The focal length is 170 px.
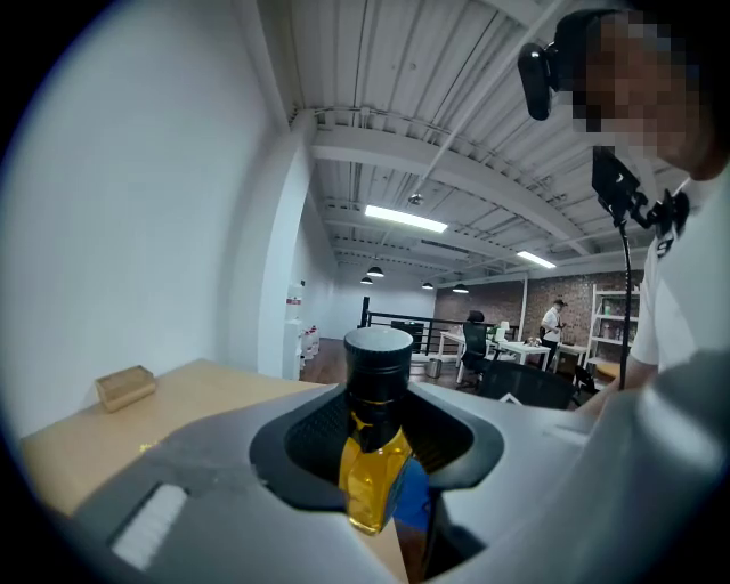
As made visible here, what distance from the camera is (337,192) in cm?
263.0

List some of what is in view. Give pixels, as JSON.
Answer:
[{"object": "bottle", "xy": [374, 468]}]

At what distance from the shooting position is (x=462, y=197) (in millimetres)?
2258

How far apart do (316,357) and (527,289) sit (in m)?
5.496

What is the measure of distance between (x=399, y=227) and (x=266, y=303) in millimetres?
2950

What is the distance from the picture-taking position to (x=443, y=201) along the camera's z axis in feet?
8.100

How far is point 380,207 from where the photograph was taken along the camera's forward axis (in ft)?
6.653

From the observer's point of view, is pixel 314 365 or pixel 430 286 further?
pixel 430 286

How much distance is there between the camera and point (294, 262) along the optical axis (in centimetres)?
234.2

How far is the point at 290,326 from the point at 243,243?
1060 millimetres

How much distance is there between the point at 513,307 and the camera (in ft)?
13.064

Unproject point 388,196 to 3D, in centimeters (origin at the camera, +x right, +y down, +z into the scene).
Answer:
(33.5, -161.7, 262.7)

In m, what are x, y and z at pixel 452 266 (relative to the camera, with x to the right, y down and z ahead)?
(2.295, -0.753, 4.400)

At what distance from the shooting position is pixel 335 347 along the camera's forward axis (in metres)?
4.052

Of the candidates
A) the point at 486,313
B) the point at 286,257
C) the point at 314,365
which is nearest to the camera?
the point at 286,257

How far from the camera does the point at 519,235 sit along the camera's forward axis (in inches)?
112.52

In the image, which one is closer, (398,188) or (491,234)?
(398,188)

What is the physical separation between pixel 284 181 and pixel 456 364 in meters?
4.127
